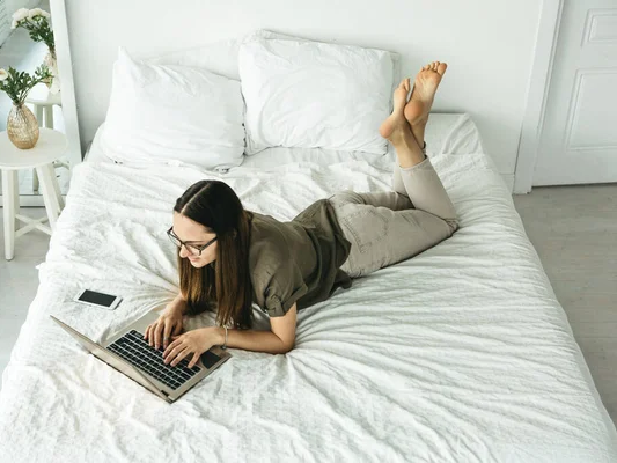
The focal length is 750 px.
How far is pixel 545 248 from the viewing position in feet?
10.3

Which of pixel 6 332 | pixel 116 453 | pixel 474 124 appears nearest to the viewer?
pixel 116 453

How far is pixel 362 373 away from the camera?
1.81 metres

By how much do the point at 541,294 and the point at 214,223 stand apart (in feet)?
3.23

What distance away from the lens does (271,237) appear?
5.87 ft

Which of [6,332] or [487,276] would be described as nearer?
[487,276]

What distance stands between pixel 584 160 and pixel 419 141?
1.52 meters

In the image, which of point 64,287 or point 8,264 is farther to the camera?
point 8,264

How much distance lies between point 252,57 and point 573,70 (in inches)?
55.3

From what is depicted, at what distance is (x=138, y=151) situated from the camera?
2801mm

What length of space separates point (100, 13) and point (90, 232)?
3.59 ft

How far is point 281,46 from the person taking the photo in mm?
2969

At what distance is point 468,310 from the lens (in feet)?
6.69

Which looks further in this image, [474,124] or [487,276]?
[474,124]

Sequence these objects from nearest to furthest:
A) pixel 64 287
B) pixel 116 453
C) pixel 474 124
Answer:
pixel 116 453
pixel 64 287
pixel 474 124

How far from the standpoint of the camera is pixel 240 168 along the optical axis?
9.29 feet

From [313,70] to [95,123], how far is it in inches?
39.2

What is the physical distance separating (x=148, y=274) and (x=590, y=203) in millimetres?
2205

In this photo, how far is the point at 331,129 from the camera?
2.94 m

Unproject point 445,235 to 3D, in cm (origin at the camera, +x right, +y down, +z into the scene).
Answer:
(43, 1, 234)

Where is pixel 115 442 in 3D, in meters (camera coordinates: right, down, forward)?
(-0.42, 0.45, 1.60)

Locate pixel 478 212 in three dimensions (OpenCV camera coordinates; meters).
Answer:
(0.56, -0.06, 2.47)

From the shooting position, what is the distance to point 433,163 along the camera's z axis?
2796mm
